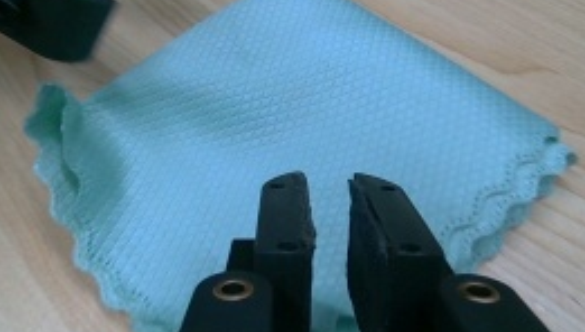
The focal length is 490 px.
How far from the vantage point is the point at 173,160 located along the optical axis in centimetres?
15.0

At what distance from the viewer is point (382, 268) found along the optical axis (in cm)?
7.7

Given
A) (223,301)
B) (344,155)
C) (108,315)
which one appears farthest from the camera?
(344,155)

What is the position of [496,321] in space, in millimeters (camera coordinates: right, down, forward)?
(26, 20, 62)

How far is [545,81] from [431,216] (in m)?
0.080

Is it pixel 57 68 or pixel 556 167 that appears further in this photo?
pixel 57 68

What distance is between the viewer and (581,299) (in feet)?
0.418

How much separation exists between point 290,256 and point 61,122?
0.390 feet

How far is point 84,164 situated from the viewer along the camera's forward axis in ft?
0.501

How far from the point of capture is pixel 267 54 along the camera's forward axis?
0.172 m

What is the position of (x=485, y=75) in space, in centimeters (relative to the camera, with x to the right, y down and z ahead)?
(6.9, -3.2, 17.8)

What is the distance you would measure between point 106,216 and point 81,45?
1.83 inches

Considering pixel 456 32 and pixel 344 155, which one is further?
pixel 456 32

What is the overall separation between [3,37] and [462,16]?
0.627ft

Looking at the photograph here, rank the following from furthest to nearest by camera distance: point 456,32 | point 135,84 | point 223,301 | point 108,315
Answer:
1. point 456,32
2. point 135,84
3. point 108,315
4. point 223,301

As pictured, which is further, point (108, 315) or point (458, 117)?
point (458, 117)

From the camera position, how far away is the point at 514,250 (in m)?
0.137

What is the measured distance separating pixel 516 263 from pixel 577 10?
11.8 cm

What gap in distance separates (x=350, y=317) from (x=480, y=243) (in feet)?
0.164

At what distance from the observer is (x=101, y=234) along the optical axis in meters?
0.134

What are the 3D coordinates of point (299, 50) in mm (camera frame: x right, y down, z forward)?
(2, -40, 171)

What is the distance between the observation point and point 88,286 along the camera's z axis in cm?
13.4

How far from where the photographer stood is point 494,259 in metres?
0.136
